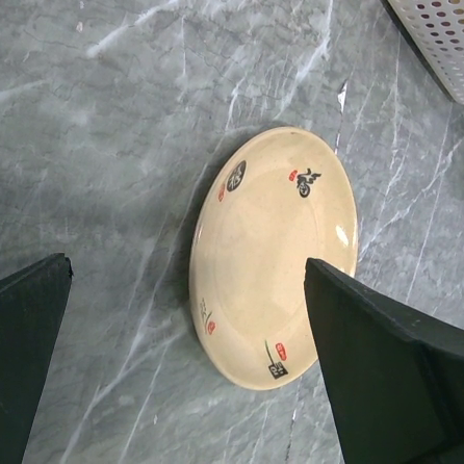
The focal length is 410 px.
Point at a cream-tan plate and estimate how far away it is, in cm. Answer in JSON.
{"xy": [272, 266], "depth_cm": 25.1}
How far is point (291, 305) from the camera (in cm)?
26.8
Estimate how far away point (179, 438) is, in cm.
21.6
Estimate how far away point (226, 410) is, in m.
0.24
